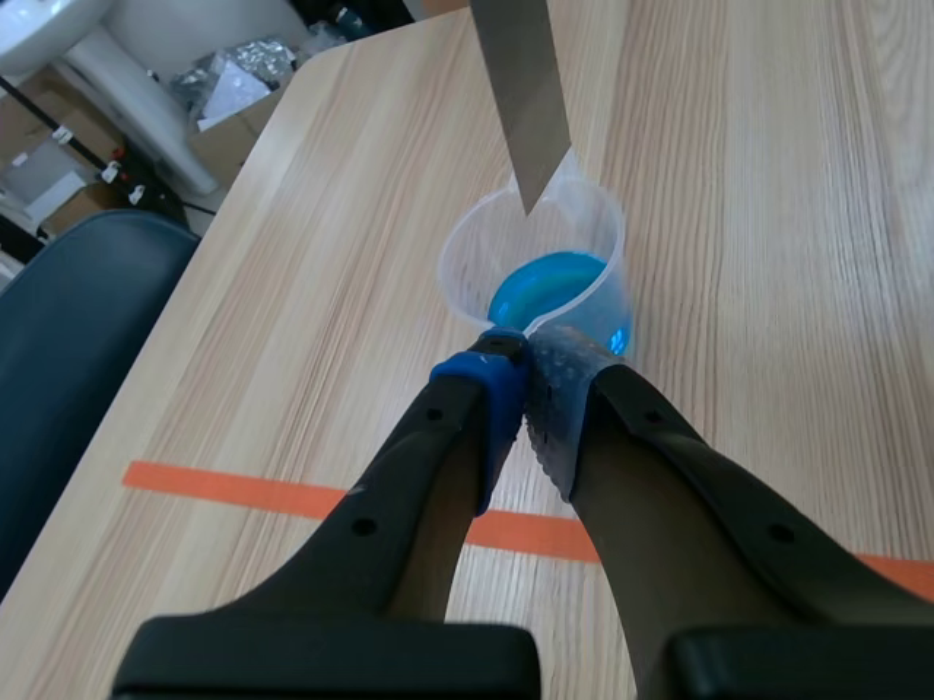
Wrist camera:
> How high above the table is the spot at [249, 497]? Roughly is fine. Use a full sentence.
Relative to the table, the height of the spot at [249, 497] is 0 centimeters.
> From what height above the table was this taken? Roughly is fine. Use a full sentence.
The camera is 28 centimeters above the table.
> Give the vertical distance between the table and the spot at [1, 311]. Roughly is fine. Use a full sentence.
Measured up from the table, the spot at [1, 311] is at 7 centimeters.
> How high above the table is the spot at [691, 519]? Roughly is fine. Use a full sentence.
Measured up from the table, the spot at [691, 519] is at 20 centimeters.
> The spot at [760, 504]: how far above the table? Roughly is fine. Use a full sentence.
Relative to the table, the height of the spot at [760, 504] is 20 centimeters.
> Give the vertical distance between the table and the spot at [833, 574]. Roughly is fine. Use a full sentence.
The spot at [833, 574] is 21 centimeters above the table.
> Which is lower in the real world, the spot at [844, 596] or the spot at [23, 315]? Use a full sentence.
The one that's lower is the spot at [23, 315].
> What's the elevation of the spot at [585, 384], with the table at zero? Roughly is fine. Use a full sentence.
Relative to the table, the height of the spot at [585, 384] is 19 centimeters.
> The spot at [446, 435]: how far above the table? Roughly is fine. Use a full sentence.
Relative to the table, the height of the spot at [446, 435] is 21 centimeters.
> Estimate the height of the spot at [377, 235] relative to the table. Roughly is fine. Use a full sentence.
Relative to the table, the height of the spot at [377, 235] is 0 centimeters.
